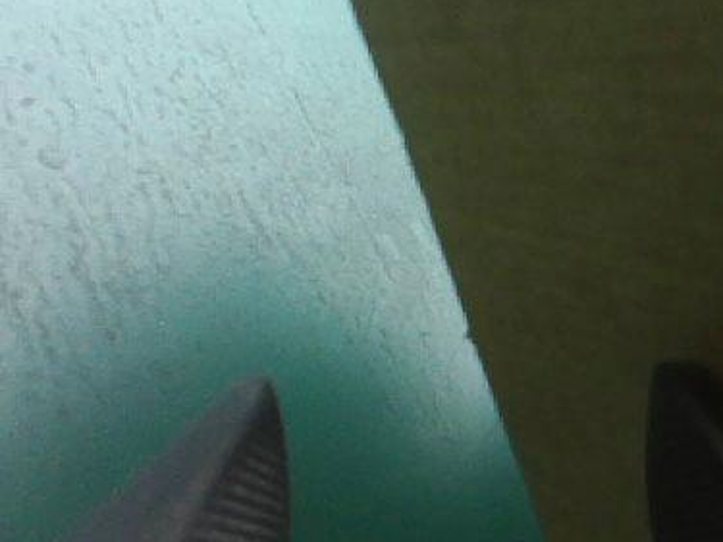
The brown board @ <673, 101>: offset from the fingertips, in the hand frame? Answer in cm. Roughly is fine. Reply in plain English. Expressed in the hand's own frame, the displacement to the brown board @ <673, 101> is 2 cm to the right, 4 cm up and 0 cm back.
